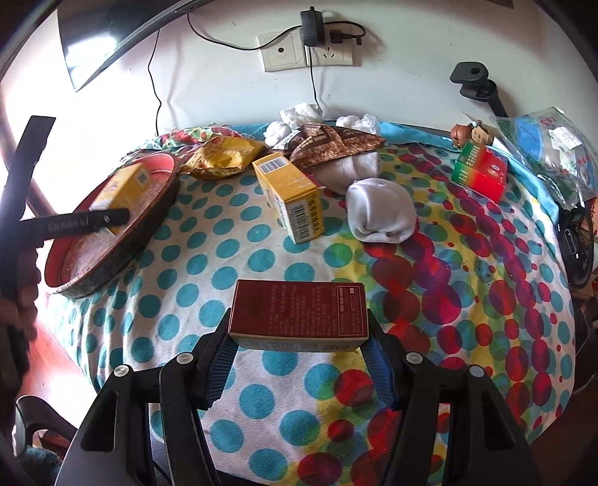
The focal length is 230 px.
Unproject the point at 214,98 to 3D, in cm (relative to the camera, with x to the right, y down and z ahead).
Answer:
(-18.2, -33.8, 39.1)

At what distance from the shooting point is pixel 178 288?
0.630 feet

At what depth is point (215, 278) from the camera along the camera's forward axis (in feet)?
0.636

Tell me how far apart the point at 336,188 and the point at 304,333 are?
6.89 inches

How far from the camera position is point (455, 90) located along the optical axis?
0.274 meters

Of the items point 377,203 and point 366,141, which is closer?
point 377,203

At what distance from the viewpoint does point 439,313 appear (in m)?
0.142

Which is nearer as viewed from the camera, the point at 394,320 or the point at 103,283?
the point at 394,320

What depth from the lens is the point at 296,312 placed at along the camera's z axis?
0.313 ft

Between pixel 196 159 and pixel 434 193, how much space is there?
31.6cm

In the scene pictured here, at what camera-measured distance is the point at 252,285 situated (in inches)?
4.06

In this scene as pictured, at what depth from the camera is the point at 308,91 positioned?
365 mm

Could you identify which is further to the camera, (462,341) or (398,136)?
(398,136)

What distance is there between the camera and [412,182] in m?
0.241

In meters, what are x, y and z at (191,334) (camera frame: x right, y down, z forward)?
(-0.085, 0.064, 0.162)

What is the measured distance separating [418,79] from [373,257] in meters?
0.376

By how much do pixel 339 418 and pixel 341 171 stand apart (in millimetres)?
211
